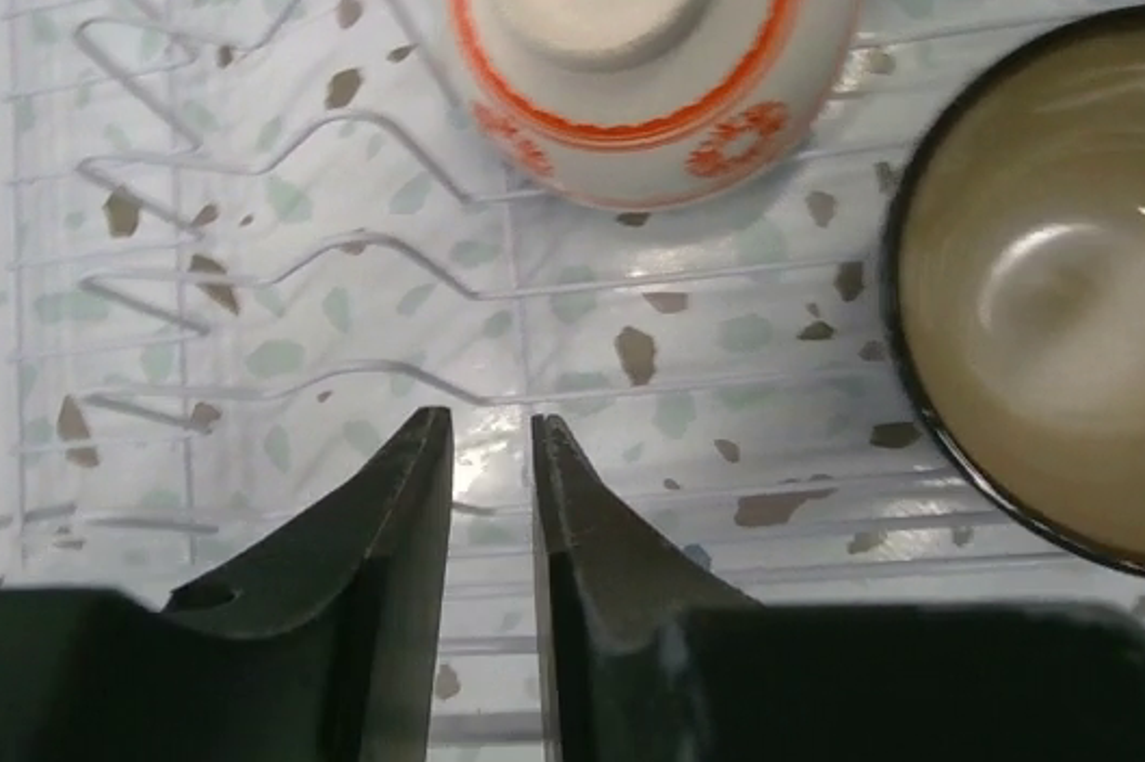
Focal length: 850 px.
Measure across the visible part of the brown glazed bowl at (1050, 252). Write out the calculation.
Physical size ≈ 9.9 cm
Edges: (1048, 33), (1048, 537)
Apparent size = 537 - 33 = 504 px
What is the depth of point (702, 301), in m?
0.259
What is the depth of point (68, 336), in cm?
30.0
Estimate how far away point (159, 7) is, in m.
0.305
